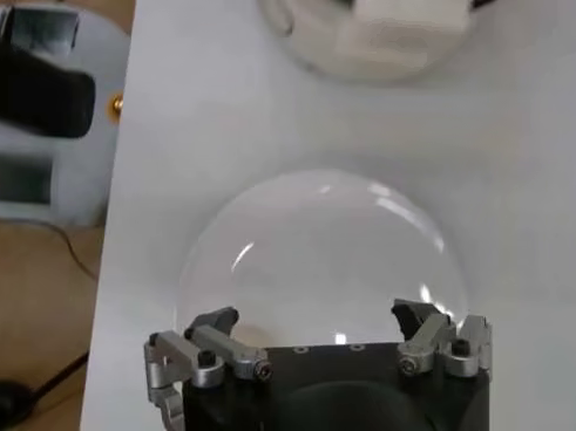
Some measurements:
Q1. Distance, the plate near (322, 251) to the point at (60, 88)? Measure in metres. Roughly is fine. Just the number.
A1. 0.79

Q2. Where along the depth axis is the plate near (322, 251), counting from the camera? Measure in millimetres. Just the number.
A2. 439

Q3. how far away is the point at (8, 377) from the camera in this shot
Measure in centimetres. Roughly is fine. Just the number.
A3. 110

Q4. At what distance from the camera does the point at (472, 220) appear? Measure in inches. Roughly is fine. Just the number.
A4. 18

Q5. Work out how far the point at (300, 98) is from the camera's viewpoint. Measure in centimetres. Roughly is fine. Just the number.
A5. 46

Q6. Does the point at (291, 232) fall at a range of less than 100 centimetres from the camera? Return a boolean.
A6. True

